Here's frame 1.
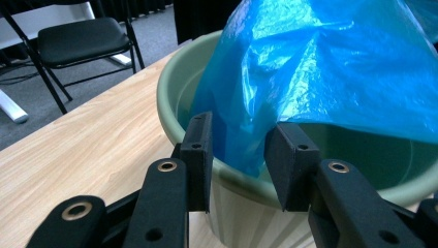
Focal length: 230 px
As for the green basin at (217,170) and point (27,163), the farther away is point (27,163).
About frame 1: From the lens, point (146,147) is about 15.0 inches away.
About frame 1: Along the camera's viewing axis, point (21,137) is 46.8 inches out.
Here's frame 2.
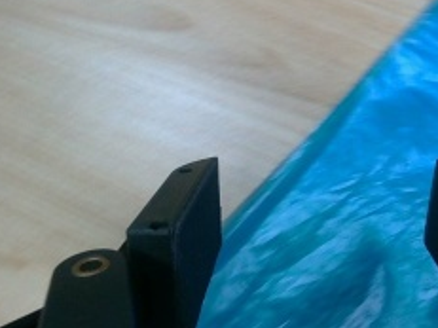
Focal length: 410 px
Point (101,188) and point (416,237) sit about 3.8 inches from each other.
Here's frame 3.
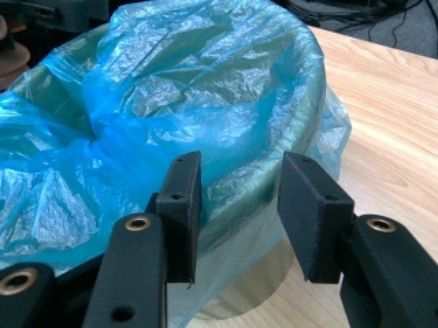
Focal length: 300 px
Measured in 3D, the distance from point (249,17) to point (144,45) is 3.1 inches.
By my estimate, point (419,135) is 12.9 inches from the camera.
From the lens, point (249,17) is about 7.4 inches away.
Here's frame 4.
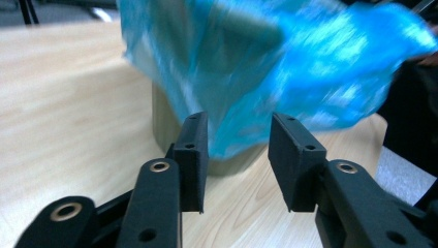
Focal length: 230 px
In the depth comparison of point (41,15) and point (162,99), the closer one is point (162,99).
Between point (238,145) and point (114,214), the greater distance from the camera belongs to point (238,145).
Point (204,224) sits 9.3 inches from the camera.
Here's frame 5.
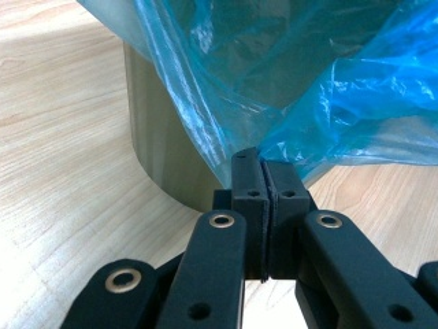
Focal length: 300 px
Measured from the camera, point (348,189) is 10.7 inches away.
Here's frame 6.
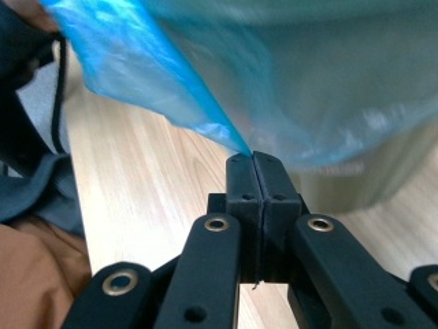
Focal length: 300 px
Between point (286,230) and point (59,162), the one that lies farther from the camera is point (59,162).
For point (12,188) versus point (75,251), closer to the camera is point (75,251).
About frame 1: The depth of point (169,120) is 5.8 inches.
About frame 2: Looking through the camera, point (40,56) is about 6.0 inches away.
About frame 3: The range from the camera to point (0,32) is 8.7 inches.
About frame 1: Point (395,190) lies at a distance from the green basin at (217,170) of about 3.2 inches.
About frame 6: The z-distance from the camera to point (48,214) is 13.5 inches.
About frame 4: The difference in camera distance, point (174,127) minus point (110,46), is -6.9 inches.
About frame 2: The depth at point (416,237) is 4.6 inches.
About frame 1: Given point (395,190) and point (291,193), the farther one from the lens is point (395,190).
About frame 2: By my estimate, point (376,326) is 4.3 inches from the camera.
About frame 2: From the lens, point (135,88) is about 5.7 inches away.
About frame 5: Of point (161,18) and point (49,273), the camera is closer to point (161,18).
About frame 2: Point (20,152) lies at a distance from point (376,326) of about 4.7 inches.
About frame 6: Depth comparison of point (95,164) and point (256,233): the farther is point (95,164).
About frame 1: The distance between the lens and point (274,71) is 4.6 inches.
